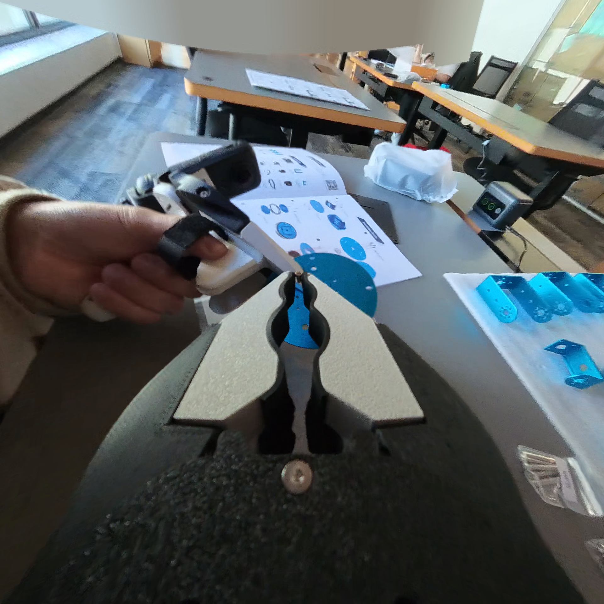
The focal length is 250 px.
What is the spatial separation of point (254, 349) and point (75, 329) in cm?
21.4

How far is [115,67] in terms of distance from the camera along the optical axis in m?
3.097

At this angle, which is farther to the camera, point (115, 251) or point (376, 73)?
point (376, 73)

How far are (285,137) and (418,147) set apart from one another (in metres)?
1.746

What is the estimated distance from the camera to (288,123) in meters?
0.878

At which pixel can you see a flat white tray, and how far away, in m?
[464, 284], 0.350 m

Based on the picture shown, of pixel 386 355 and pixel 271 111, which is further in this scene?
pixel 271 111

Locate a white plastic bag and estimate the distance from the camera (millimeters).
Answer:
(408,176), 482 millimeters

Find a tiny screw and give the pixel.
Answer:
[298, 272]

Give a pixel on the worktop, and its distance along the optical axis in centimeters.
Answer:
[425,327], 29.0 centimeters

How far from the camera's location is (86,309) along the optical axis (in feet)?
0.581

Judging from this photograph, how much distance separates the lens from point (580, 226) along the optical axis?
8.878ft

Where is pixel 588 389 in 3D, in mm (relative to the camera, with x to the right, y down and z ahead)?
(305, 93, 269)

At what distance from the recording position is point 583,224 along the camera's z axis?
9.009ft

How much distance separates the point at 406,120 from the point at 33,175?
283.1 centimetres

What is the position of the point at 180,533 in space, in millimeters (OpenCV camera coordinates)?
(-20, 39, 43)

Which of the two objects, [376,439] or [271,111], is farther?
[271,111]

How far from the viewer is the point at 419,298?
32.0cm

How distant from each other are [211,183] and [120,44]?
15.808 ft

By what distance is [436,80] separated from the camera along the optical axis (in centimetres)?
263.7

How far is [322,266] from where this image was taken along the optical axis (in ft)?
0.618
